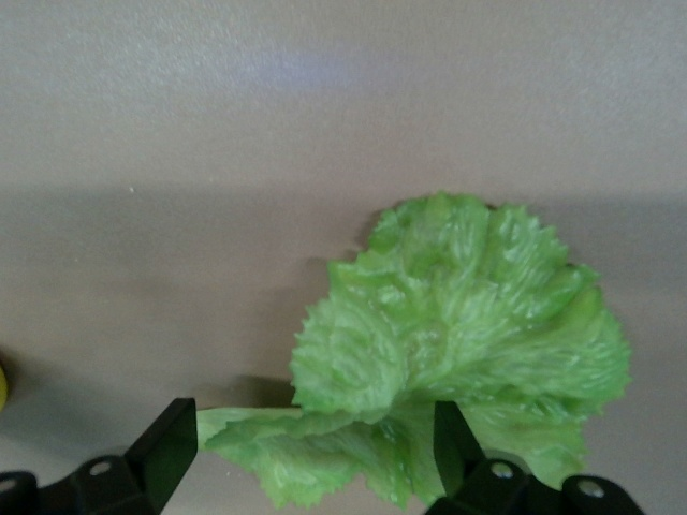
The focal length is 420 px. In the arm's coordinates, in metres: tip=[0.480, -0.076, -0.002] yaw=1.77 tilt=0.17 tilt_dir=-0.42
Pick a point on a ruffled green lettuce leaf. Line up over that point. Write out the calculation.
Ruffled green lettuce leaf: pixel (451, 343)
Where the gripper would land: (318, 410)
Offset right in the picture ≈ 0.049 m
Offset up in the picture ≈ 0.033 m
Picture right, in the arm's axes = (cos(yaw), sin(yaw)) = (cos(1.77), sin(1.77)) = (-0.198, 0.980)
Picture up, in the arm's axes = (-sin(yaw), cos(yaw)) = (-0.980, -0.198)
Move = offset right · picture right + offset up · picture up = 0.049 · (-0.198, 0.980) + 0.033 · (-0.980, -0.198) = (-0.042, 0.041) m
New position = tip + move = (0.480, -0.076) + (-0.042, 0.041) = (0.438, -0.035) m
Length of the move = √((-0.042)² + 0.041²) = 0.059 m
Lined up before moving (within 0.02 m)? 0.059 ≥ 0.02, so no
